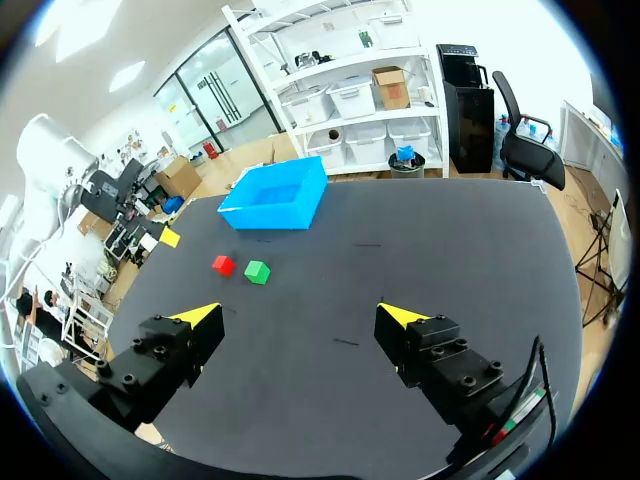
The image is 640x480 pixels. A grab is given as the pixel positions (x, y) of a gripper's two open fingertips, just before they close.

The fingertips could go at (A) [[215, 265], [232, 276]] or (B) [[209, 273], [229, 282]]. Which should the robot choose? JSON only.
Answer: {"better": "A", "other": "slips"}

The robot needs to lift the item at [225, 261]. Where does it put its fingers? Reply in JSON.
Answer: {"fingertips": [[217, 277], [234, 257]]}

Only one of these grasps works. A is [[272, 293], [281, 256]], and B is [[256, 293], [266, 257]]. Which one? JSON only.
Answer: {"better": "B", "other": "misses"}

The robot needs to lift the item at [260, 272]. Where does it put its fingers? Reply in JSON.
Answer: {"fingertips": [[250, 288], [267, 261]]}

